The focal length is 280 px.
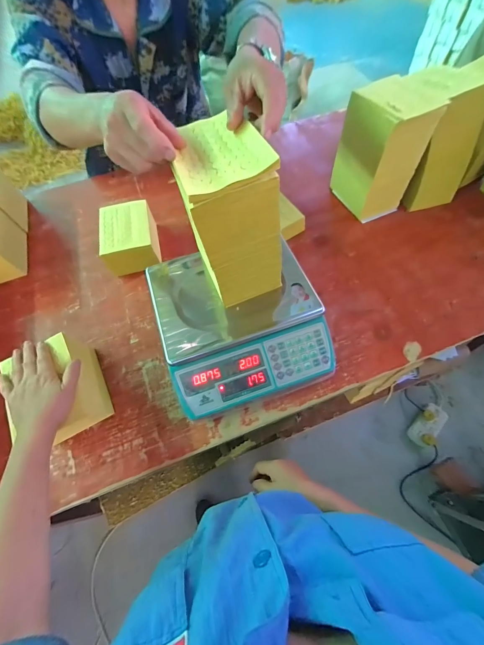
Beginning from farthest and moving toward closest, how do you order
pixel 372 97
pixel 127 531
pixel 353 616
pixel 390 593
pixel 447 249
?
1. pixel 127 531
2. pixel 447 249
3. pixel 372 97
4. pixel 390 593
5. pixel 353 616

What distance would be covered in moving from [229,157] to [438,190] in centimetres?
62.3

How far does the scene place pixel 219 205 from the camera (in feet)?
1.13

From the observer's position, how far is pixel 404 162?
618 millimetres

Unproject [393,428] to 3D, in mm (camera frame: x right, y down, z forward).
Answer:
(707, 496, 1302)

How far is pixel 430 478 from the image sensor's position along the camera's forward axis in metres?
1.16

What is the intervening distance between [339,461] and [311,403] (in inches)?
37.70

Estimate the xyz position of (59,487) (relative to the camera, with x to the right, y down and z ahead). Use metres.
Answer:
(-0.316, 0.285, 0.484)

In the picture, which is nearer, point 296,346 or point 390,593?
point 390,593

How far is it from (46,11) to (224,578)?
898 mm

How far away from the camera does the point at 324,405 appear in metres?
1.02

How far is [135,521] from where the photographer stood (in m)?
1.18

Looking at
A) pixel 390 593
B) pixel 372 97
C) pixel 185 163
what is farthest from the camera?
pixel 372 97

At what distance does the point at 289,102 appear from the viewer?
197.3 cm

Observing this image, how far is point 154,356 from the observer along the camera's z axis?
23.71 inches

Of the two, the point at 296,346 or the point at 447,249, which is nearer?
the point at 296,346

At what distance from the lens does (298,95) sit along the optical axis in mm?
1964

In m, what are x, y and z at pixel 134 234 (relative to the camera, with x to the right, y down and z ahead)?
(-0.250, -0.203, 0.648)

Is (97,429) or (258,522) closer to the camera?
(258,522)

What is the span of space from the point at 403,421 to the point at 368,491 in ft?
1.18

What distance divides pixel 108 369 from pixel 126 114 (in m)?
0.45

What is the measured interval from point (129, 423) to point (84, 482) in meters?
0.12

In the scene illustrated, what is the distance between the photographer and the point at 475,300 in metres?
0.60
